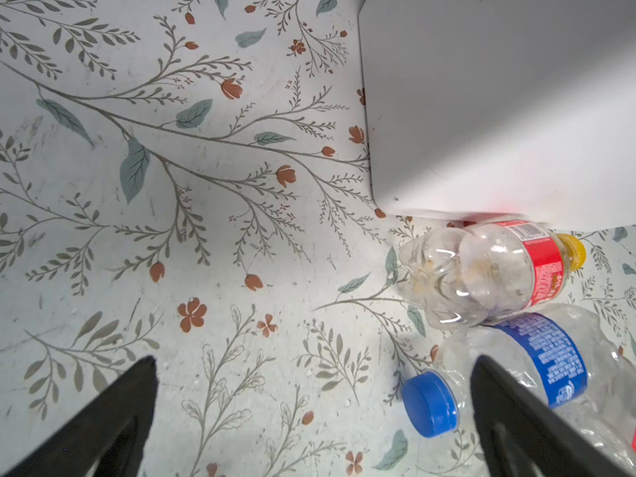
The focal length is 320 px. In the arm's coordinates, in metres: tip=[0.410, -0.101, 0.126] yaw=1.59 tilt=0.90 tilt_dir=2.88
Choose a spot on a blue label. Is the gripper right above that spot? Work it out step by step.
Blue label: pixel (540, 336)
Spot straight below the gripper: (247, 356)
Gap right in the picture ≈ 0.183 m
Gap up in the picture ≈ 0.008 m
Picture right, in the arm's axes = (cos(yaw), sin(yaw)) = (cos(1.59), sin(1.59)) = (-0.019, 1.000)
Picture up, in the arm's axes = (-sin(yaw), cos(yaw)) = (-1.000, -0.019)
Move = gap right × picture right + gap up × picture up = 0.183 × (-0.019, 1.000) + 0.008 × (-1.000, -0.019) = (-0.011, 0.183) m
New position = tip + move = (0.410, -0.101) + (-0.011, 0.183) = (0.399, 0.082) m
Distance to move = √((-0.011)² + 0.183²) = 0.183 m
Lined up (within 0.02 m)? 0.183 ≥ 0.02, so no
